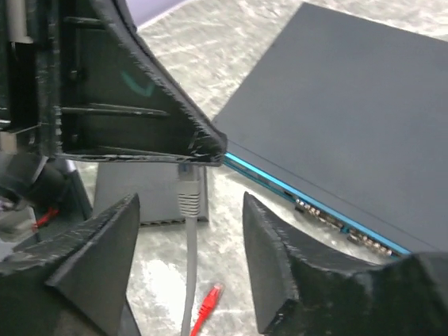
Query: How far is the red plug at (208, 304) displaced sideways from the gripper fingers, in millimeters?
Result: Around 15 millimeters right.
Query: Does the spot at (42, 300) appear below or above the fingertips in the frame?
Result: The spot at (42, 300) appears below the fingertips in the frame.
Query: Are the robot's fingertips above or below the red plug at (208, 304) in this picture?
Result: The robot's fingertips appear above the red plug at (208, 304) in the picture.
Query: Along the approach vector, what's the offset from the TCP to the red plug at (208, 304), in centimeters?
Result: I'd say 2.3 centimeters.
